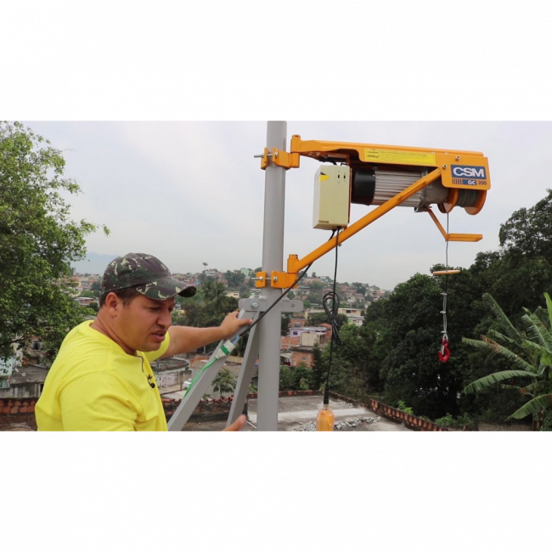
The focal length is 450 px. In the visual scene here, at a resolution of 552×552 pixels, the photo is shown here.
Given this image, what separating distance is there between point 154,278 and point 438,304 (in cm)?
2169

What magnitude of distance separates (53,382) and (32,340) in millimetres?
10536

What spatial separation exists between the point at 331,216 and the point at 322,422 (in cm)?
97

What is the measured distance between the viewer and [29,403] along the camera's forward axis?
1302 centimetres

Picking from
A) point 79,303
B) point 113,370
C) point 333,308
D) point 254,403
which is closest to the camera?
point 113,370

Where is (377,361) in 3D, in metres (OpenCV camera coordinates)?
(6.23, 5.24, 27.69)

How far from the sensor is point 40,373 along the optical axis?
72.5 feet

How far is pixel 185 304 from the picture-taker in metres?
30.4

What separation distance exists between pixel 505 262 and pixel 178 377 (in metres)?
17.8

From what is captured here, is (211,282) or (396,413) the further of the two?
(211,282)

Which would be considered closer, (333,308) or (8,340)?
(333,308)

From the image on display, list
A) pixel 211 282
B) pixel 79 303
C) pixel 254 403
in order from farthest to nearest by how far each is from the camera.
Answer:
1. pixel 211 282
2. pixel 254 403
3. pixel 79 303

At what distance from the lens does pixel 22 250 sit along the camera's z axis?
9.05m

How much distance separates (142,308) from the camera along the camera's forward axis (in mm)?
1521

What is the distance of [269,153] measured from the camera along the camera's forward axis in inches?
88.1

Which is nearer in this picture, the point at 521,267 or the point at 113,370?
the point at 113,370

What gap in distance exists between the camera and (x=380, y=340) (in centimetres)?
2695

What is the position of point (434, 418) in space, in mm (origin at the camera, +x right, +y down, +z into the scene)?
(7662, 6881, 21812)

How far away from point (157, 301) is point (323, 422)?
0.97 metres

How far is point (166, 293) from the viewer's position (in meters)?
1.50

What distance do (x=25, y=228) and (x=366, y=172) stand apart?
372 inches

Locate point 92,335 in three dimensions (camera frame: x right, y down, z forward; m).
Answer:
(-0.61, 0.20, 1.50)

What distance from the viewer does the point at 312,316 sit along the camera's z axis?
34312 millimetres
